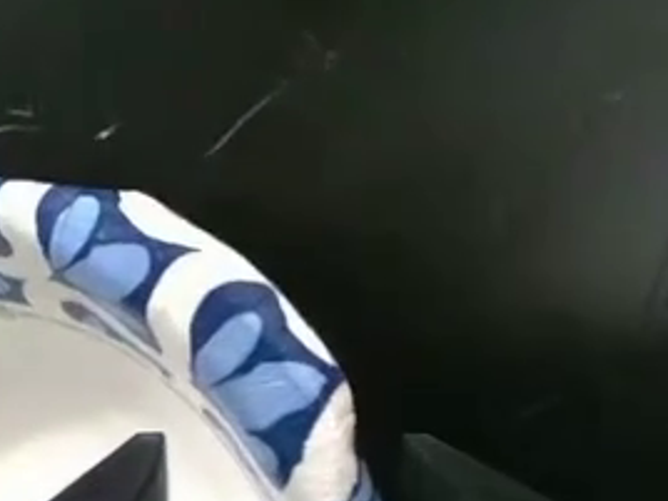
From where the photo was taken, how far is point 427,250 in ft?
0.48

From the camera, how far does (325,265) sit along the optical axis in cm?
14.9

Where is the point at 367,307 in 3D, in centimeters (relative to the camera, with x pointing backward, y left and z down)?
(-14.8, -0.6, 1.1)

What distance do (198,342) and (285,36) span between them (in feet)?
0.23

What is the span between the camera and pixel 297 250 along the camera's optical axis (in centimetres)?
14.9

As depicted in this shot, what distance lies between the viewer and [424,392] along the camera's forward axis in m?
0.15

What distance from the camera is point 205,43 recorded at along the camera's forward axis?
0.494ft

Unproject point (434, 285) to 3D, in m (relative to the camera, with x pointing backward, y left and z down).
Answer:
(-0.146, -0.017, 0.006)

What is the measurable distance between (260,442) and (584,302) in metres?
0.07

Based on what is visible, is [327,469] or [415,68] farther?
[415,68]

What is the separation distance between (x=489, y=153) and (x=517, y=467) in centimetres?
5.5

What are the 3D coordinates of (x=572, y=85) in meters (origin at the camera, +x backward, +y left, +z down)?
(-0.142, -0.038, -0.026)

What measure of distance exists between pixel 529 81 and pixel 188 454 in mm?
88

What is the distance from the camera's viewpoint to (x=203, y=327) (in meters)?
0.10

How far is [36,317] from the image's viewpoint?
145 mm

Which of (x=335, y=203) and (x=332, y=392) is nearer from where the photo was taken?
(x=332, y=392)

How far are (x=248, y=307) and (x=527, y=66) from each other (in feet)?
0.23

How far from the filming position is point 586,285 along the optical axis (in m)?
0.14

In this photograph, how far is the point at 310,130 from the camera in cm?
14.8

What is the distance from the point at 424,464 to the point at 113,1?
106 millimetres
